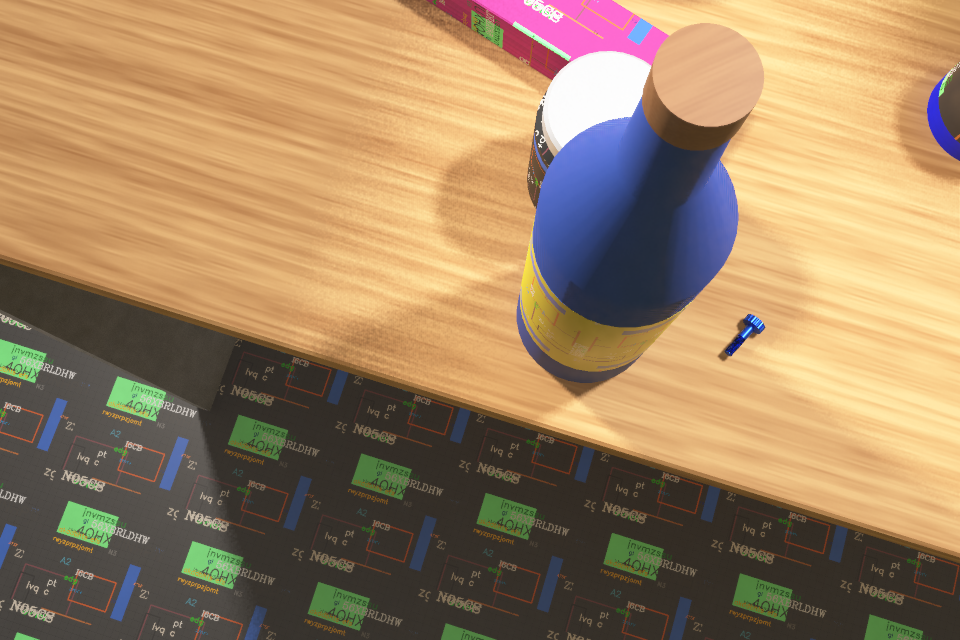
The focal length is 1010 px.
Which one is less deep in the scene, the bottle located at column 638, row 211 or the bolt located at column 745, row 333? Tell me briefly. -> The closer one is the bottle.
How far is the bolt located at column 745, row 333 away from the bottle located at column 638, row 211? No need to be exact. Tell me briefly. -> It comes to 10 inches.
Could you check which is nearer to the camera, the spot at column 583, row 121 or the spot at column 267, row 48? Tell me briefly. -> Going with the spot at column 583, row 121.
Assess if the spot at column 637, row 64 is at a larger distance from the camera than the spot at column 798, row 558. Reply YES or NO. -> NO
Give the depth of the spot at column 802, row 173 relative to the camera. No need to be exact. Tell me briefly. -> Around 23 inches.
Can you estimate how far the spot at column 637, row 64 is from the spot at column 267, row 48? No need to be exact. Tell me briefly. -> I get 9 inches.
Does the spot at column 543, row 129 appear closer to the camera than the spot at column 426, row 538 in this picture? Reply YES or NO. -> YES
